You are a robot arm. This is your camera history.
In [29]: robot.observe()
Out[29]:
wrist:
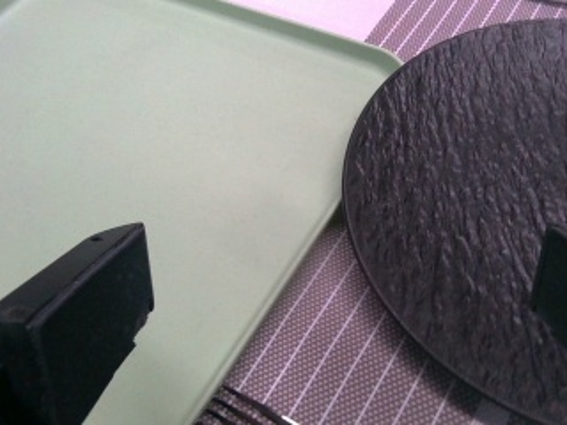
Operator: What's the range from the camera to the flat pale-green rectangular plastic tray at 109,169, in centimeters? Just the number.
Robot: 25.2
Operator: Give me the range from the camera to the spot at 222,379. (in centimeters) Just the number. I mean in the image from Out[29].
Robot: 17.5
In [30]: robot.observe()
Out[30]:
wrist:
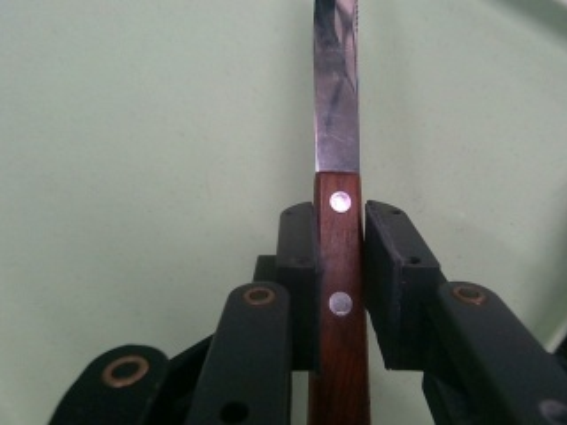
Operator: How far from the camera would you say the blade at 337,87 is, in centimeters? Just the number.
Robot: 10.2
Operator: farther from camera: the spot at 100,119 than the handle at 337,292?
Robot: Yes.
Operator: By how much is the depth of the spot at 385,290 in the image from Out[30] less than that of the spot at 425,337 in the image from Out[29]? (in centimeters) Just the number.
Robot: 7.1
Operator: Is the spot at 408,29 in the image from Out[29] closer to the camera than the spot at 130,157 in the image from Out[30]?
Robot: No.
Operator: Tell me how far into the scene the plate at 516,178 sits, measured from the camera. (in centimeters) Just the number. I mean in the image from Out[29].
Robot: 18.3
